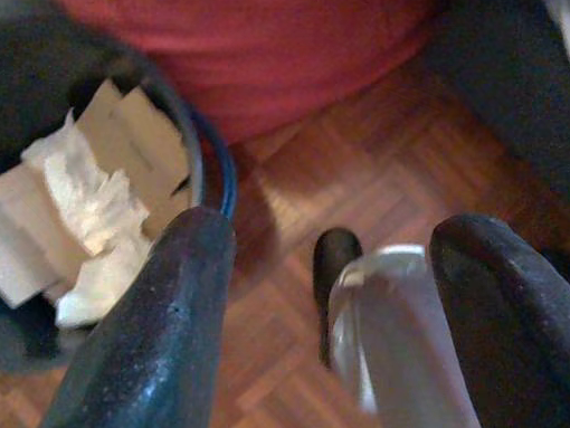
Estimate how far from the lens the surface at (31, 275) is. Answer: Roughly 19.2in
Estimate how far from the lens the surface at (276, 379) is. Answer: Roughly 24.8in
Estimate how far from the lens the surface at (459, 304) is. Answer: Roughly 3.5in
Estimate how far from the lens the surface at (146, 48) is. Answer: Roughly 16.8in
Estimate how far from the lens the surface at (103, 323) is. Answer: Roughly 2.5in
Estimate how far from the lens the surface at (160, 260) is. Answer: Roughly 2.9in
